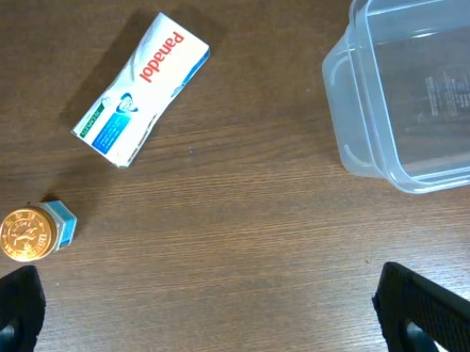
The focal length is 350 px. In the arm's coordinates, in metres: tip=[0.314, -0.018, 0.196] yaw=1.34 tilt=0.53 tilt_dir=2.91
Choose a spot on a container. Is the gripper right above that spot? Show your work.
Container: pixel (438, 64)
Spot straight below the gripper: (211, 218)
Gap right in the picture: about 0.205 m
Gap up in the picture: about 0.139 m
Picture right, in the arm's axes = (cos(yaw), sin(yaw)) = (cos(1.34), sin(1.34)) = (0.229, 0.973)
Picture up, in the arm's axes = (-sin(yaw), cos(yaw)) = (-0.973, 0.229)
Move = gap right * picture right + gap up * picture up = 0.205 * (0.229, 0.973) + 0.139 * (-0.973, 0.229) = (-0.088, 0.231) m
Target = tip + move = (0.314, -0.018) + (-0.088, 0.231) = (0.226, 0.213) m
Distance to move = sqrt((-0.088)^2 + 0.231^2) = 0.247 m
Lined up (within 0.02 m)? 0.247 >= 0.02, so no
